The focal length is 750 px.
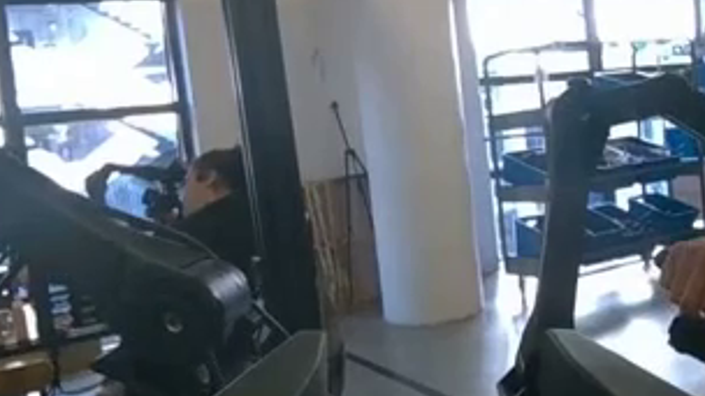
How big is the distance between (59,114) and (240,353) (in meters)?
4.49

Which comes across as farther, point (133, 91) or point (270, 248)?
point (133, 91)

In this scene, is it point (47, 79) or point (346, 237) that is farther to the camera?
point (346, 237)

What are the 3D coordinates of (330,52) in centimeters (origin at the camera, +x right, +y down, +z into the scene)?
(-14.3, -97.8, 509.3)

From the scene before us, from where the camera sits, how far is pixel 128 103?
15.528ft

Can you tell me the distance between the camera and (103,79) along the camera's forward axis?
184.63 inches

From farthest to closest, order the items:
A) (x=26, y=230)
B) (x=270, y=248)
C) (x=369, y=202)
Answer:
(x=369, y=202) → (x=270, y=248) → (x=26, y=230)

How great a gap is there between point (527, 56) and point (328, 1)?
1.45 meters

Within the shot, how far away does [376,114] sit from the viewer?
4.74 m

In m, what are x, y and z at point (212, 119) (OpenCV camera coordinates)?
(-0.888, -0.498, 4.838)

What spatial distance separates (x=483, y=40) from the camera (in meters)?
5.24

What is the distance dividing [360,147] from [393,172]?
45.9cm

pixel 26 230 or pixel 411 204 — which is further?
pixel 411 204

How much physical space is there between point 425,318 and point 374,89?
4.843ft

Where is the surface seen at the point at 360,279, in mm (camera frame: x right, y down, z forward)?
(60, 563, 5190)

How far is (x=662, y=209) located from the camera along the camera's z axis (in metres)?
5.07

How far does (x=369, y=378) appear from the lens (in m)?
3.90

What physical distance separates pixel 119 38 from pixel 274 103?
443.7 centimetres

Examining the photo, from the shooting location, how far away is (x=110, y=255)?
0.44 meters

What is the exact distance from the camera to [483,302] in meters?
4.78

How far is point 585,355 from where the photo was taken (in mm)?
93

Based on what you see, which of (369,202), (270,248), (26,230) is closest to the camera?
(26,230)

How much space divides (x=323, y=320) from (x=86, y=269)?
246mm
